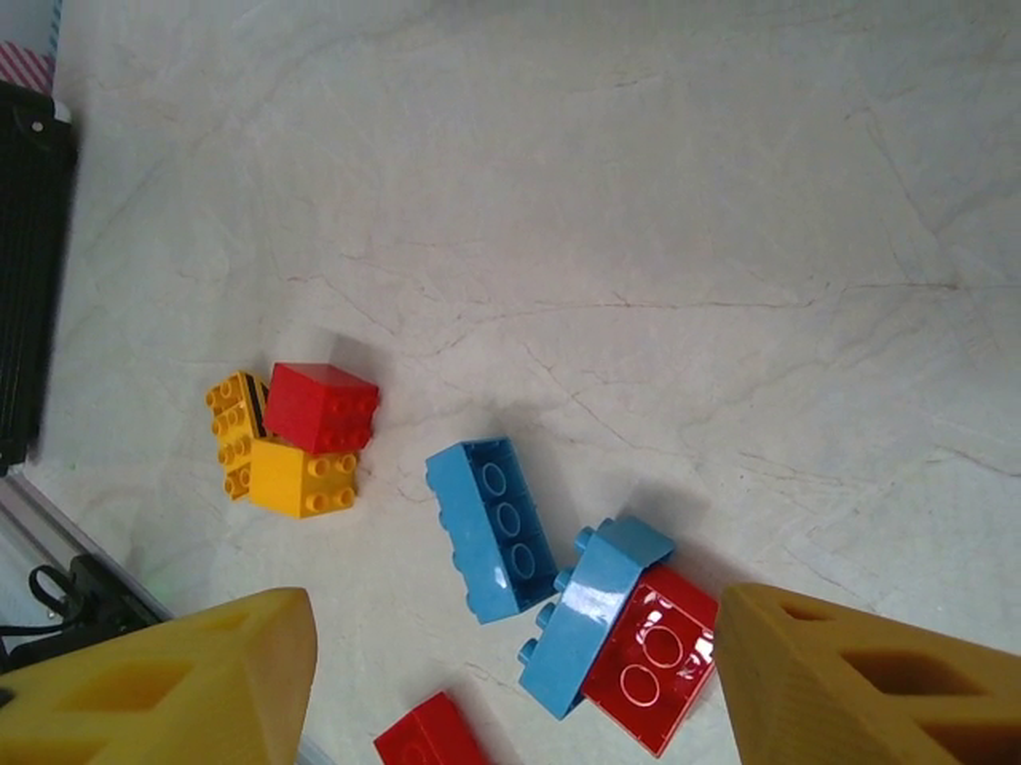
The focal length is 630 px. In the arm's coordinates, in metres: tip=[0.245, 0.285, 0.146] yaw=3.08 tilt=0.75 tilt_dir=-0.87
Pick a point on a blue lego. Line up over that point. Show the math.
Blue lego: at (504, 561)
Spot straight below the gripper: (735, 509)
Error right in the image ≈ -0.072 m
Error up in the image ≈ -0.019 m
Image right, in the arm's axes = (cos(yaw), sin(yaw)) = (cos(3.08), sin(3.08)) = (-0.998, 0.062)
Image up, in the arm's axes = (-sin(yaw), cos(yaw)) = (-0.062, -0.998)
Move = error right × image right + error up × image up = -0.072 × (-0.998, 0.062) + (-0.019) × (-0.062, -0.998) = (0.073, 0.014) m
New position = tip + move = (0.245, 0.285) + (0.073, 0.014) = (0.318, 0.299) m
Length of the move = √(0.073² + 0.014²) = 0.074 m
Lined up before the move (within 0.02 m)? 0.074 ≥ 0.02, so no
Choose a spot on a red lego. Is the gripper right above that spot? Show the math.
Red lego: at (650, 670)
Spot straight below the gripper: (735, 509)
Error right in the image ≈ -0.023 m
Error up in the image ≈ -0.051 m
Image right, in the arm's axes = (cos(yaw), sin(yaw)) = (cos(3.08), sin(3.08)) = (-0.998, 0.062)
Image up, in the arm's axes = (-sin(yaw), cos(yaw)) = (-0.062, -0.998)
Move = error right × image right + error up × image up = -0.023 × (-0.998, 0.062) + (-0.051) × (-0.062, -0.998) = (0.026, 0.049) m
New position = tip + move = (0.245, 0.285) + (0.026, 0.049) = (0.271, 0.334) m
Length of the move = √(0.026² + 0.049²) = 0.055 m
Lined up (within 0.02 m)? 0.055 ≥ 0.02, so no
